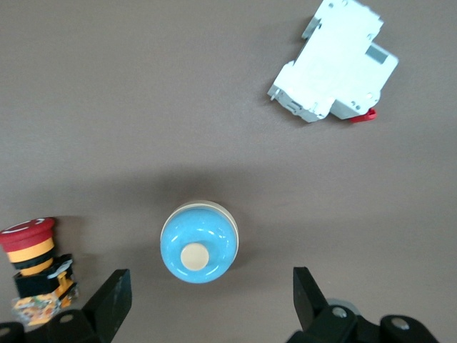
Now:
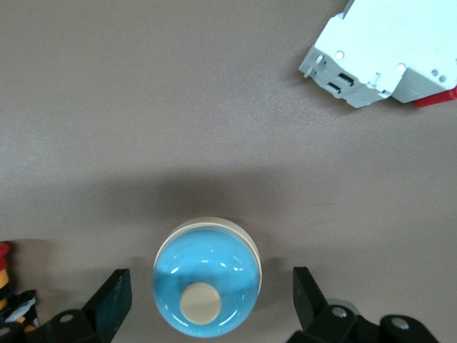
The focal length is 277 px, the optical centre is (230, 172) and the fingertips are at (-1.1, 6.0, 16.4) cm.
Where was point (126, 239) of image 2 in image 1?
[139, 216]
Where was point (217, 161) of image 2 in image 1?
[207, 160]
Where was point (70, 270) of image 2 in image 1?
[97, 239]
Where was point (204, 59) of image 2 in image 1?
[198, 84]
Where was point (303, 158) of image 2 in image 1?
[270, 158]
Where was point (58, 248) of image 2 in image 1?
[89, 222]
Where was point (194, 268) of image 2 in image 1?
[190, 234]
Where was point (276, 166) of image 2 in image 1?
[250, 163]
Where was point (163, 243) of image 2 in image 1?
[167, 218]
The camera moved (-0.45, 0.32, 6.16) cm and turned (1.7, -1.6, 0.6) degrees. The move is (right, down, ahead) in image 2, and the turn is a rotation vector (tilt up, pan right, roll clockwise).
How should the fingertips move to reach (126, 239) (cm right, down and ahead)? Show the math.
Same point in image 1: (139, 216)
Lens distortion: small
With the camera's turn undone = (139, 216) rotated by (-1.7, 1.6, -0.6) degrees = (148, 225)
Shift in x = 148 - 126 = 22 px
Pixels from centre = 148 - 230 = -82 px
Depth = (focal length * move right - pixels from centre * move ahead) / shift = (277 * (-0.45) - (-82) * 6.16) / 22 = (-124.65 - (-505.12)) / 22 = 380.47 / 22 = 17.3 cm
Right of the camera = (x - centre x) * depth / focal length = (126 - 230) * 17.3 / 277 = -6.5 cm
Down from the camera = (y - centre y) * depth / focal length = (239 - 172) * 17.3 / 277 = 4.2 cm
From the fingertips = (right, down, depth) - fingertips = (-6.5, 4.2, 17.3) - (-1.1, 6.0, 16.4) = (-5.4, -1.8, 0.9) cm
Between the fingers? no
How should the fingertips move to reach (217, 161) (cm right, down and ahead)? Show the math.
Same point in image 1: (207, 160)
Lens distortion: small
With the camera's turn undone = (207, 160) rotated by (-1.7, 1.6, -0.6) degrees = (215, 168)
Shift in y = 168 - 161 = 7 px, too small to triangulate
Depth by eye: about 16.5 cm
Right of the camera = (x - centre x) * depth / focal length = (217 - 230) * 16.5 / 277 = -0.8 cm
Down from the camera = (y - centre y) * depth / focal length = (161 - 172) * 16.5 / 277 = -0.7 cm
From the fingertips = (right, down, depth) - fingertips = (-0.8, -0.7, 16.5) - (-1.1, 6.0, 16.4) = (0.3, -6.7, 0.1) cm
Between the fingers? no
